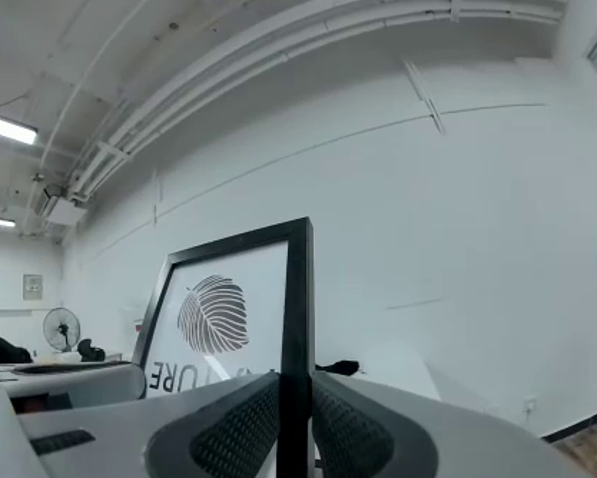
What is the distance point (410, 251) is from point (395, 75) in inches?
50.57

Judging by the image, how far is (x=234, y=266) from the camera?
150 millimetres

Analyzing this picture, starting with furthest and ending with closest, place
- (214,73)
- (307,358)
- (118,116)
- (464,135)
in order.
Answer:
(118,116) > (214,73) > (464,135) > (307,358)

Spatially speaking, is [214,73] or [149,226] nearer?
[214,73]

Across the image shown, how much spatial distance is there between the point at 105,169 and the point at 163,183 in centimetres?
79.3

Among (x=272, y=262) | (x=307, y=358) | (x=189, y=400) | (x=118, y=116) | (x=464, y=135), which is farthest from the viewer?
(x=118, y=116)

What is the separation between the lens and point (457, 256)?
3.324ft

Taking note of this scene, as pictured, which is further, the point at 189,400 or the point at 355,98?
the point at 355,98

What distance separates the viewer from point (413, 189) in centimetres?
116.5

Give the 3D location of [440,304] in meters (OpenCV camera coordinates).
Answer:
(0.758, 0.329, 0.999)

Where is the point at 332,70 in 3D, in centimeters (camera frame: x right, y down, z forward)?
(27.6, -136.2, 154.0)

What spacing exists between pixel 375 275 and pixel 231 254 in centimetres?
112.7

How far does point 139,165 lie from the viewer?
2.397 metres

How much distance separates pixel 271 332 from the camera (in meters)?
0.119

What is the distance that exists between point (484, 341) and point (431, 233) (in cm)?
65.5

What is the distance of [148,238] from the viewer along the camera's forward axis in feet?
6.647

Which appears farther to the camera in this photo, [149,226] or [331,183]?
[149,226]

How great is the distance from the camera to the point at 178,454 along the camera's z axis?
3.6 cm

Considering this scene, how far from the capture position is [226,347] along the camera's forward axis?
122 millimetres

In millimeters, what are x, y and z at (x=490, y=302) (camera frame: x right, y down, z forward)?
(1021, 306, 896)

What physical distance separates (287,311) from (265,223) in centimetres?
138.8

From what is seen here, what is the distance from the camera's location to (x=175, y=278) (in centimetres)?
16.1

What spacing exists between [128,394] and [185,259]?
12.2 cm
